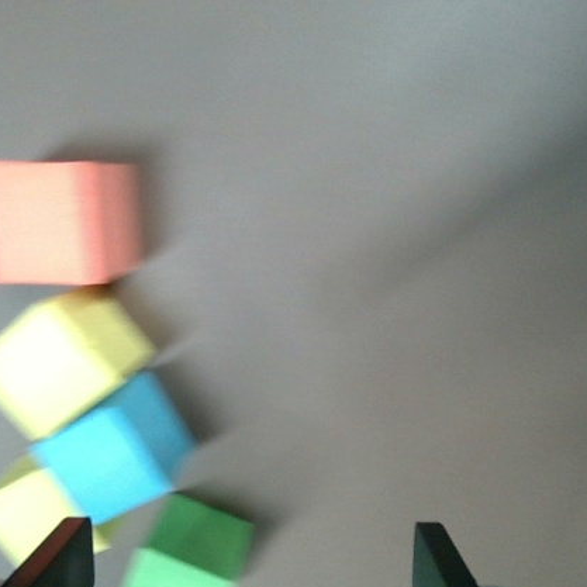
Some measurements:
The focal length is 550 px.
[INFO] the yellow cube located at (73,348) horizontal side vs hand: Left
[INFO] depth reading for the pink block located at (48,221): 27.8 centimetres
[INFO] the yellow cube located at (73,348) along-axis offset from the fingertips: 13.8 centimetres
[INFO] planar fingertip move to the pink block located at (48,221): Left 11.3 centimetres, up 11.4 centimetres
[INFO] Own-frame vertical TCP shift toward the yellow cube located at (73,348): Up
